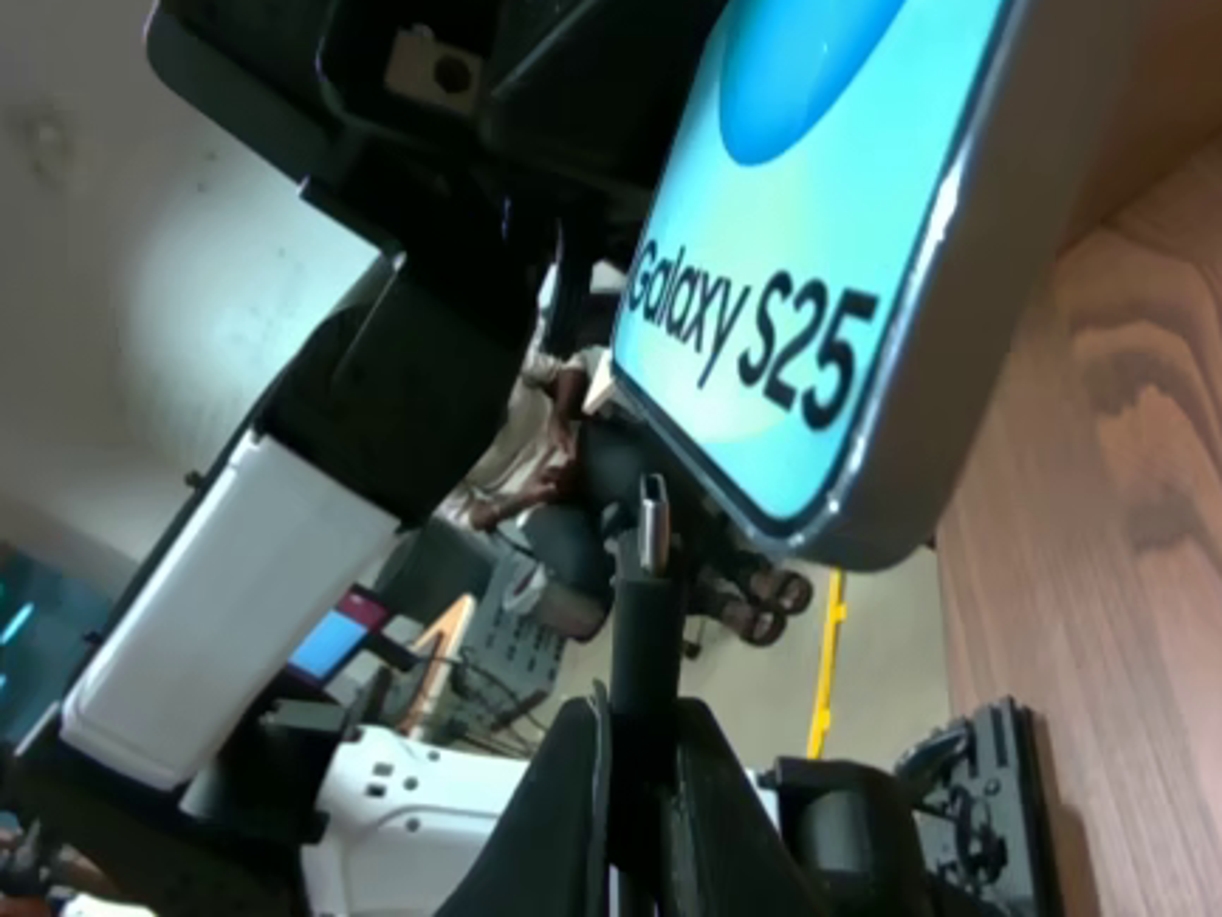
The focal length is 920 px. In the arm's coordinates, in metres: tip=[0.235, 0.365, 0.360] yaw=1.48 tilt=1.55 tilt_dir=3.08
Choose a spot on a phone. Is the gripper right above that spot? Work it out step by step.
Phone: pixel (915, 57)
Where the gripper would land: below the picture
Offset right in the picture ≈ 0.063 m
Offset up in the picture ≈ -0.012 m, ignoring height (the point only appears above the landing spot because of the viewpoint)
Picture right, in the arm's axes = (cos(yaw), sin(yaw)) = (cos(1.48), sin(1.48)) = (0.091, 0.996)
Picture up, in the arm's axes = (-sin(yaw), cos(yaw)) = (-0.996, 0.091)
Move = offset right × picture right + offset up × picture up = 0.063 × (0.091, 0.996) + (-0.012) × (-0.996, 0.091) = (0.018, 0.062) m
New position = tip + move = (0.235, 0.365) + (0.018, 0.062) = (0.253, 0.427) m
Distance to move = √(0.018² + 0.062²) = 0.065 m
Lined up (within 0.02 m)? 0.065 ≥ 0.02, so no
